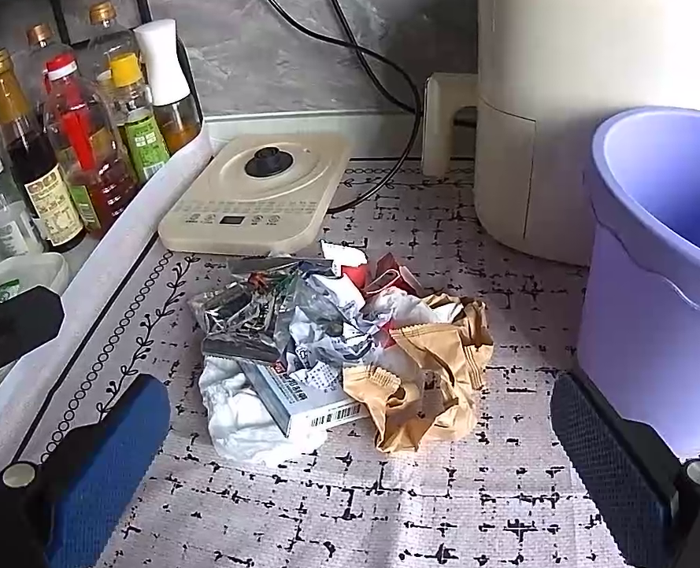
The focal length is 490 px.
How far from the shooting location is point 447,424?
0.26 metres

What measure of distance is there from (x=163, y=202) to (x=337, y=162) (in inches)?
8.41

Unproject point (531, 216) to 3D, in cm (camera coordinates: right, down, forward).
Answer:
(15.1, -5.4, 38.0)

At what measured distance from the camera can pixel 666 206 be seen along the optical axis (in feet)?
0.99

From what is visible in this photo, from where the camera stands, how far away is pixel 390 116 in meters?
0.57

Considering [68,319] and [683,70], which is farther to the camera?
[68,319]

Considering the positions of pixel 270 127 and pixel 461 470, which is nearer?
pixel 461 470

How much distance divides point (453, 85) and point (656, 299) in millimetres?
308

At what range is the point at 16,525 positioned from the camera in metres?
0.06

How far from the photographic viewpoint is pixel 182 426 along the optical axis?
0.33m

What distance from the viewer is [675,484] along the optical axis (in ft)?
0.22

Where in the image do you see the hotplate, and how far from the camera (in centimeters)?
(257, 193), 50.6 centimeters

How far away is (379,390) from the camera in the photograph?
26.5 cm

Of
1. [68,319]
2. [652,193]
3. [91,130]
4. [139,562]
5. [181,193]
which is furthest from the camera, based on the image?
[181,193]

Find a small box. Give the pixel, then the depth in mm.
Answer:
(312, 397), 298 mm

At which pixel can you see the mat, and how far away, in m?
(438,562), 0.241 m

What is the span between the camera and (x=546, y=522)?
0.25 metres

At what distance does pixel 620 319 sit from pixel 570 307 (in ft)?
0.47

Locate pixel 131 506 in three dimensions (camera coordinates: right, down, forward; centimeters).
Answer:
(-14.7, 15.3, 27.9)

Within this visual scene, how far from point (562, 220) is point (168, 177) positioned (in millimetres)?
446
